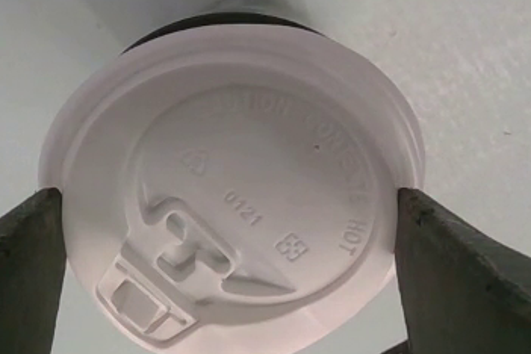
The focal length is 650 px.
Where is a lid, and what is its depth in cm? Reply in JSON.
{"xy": [233, 145], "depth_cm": 14.3}
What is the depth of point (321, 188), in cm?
14.5
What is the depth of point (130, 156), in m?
0.145
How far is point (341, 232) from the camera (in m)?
0.148
